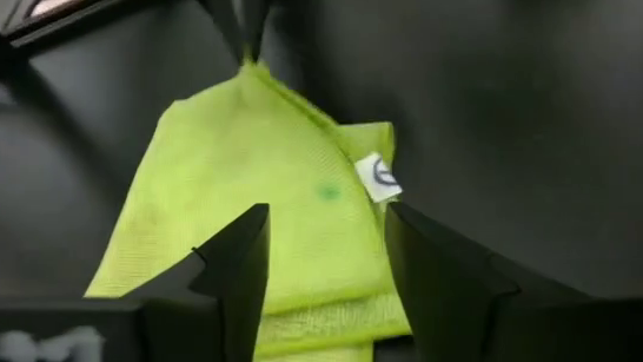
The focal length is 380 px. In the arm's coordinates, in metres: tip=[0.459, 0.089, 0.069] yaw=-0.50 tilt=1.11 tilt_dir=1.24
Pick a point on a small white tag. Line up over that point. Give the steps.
Small white tag: at (380, 185)
Spot straight below the gripper: (364, 294)
Error right in the picture ≈ 0.014 m
Error up in the picture ≈ 0.053 m
Picture right, in the arm's axes = (cos(yaw), sin(yaw)) = (cos(-0.50), sin(-0.50)) = (0.878, -0.479)
Picture up, in the arm's axes = (-sin(yaw), cos(yaw)) = (0.479, 0.878)
Move = error right × picture right + error up × picture up = 0.014 × (0.878, -0.479) + 0.053 × (0.479, 0.878) = (0.038, 0.040) m
Target = tip + move = (0.459, 0.089) + (0.038, 0.040) = (0.497, 0.129) m
Length of the move = √(0.038² + 0.040²) = 0.055 m
Lined up already (within 0.02 m)? 0.055 ≥ 0.02, so no
